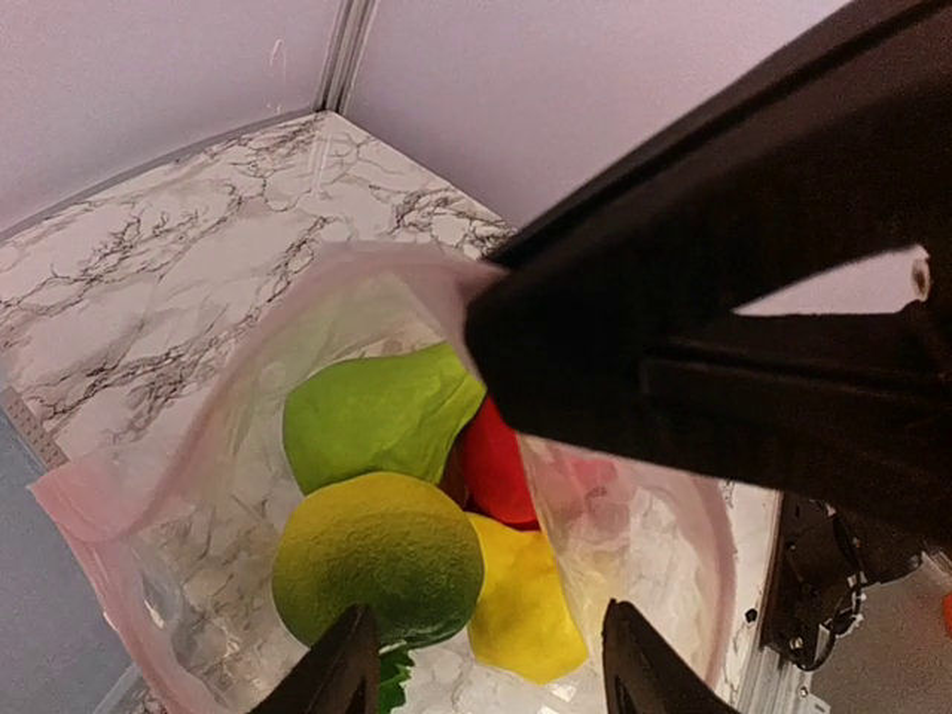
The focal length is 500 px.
In the picture from the camera on the wrist, what's the up/down difference between the green pear at x=368, y=415 and the gripper's direction line? I need it in centimeters. Reply in plain English.
Answer:
The up/down move of the end effector in its own frame that lines it up with the green pear at x=368, y=415 is 0.5 cm up.
Which way should I jog the tool to line it up with the green pear at x=368, y=415, left or right? Reply in plain English.
Answer:
Horizontally, the green pear at x=368, y=415 is offset from the gripper to the left.
How far does the hand have to reach forward to get level with the green pear at x=368, y=415? I need it in centimeters. Reply in plain English.
Answer:
Ignoring sideways offset, the green pear at x=368, y=415 is ahead of the fingertips along the gripper's pointing direction by 7.9 cm.
